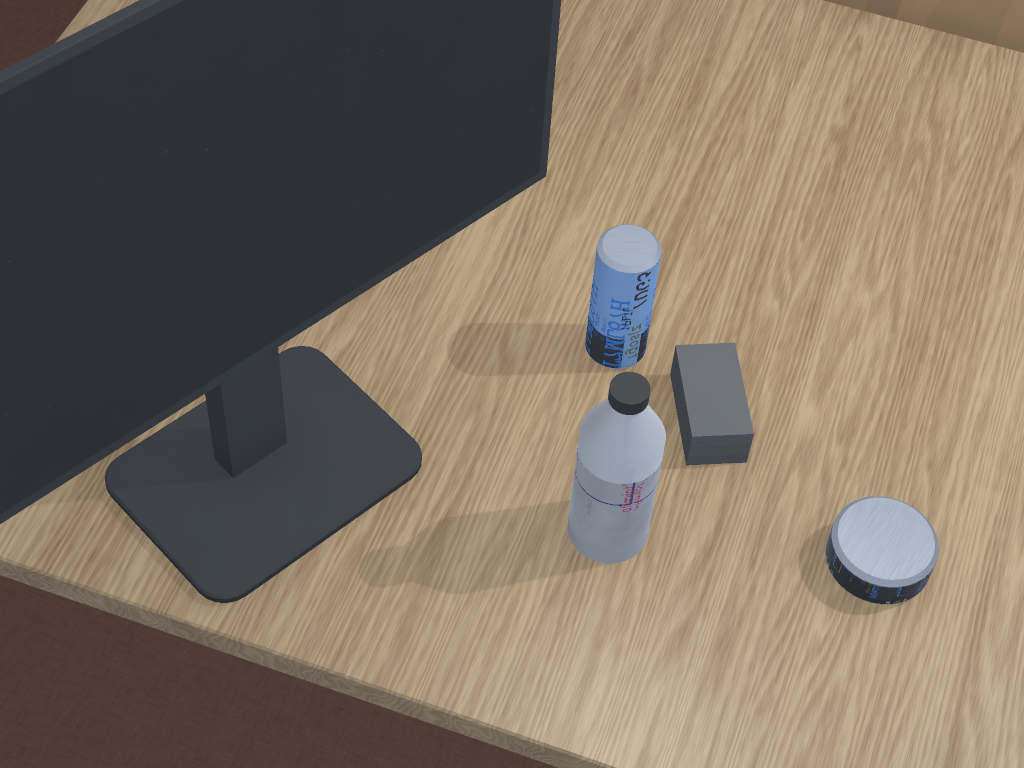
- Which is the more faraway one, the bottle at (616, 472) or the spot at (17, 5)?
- Measured from the camera, the farther of the bottle at (616, 472) and the spot at (17, 5) is the spot at (17, 5).
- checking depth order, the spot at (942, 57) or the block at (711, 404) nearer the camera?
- Between the block at (711, 404) and the spot at (942, 57), the nearer to the camera turns out to be the block at (711, 404).
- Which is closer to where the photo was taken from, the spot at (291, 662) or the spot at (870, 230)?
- Comparing the spot at (291, 662) and the spot at (870, 230), the smaller distance from the camera belongs to the spot at (291, 662).
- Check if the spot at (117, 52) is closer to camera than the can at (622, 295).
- yes
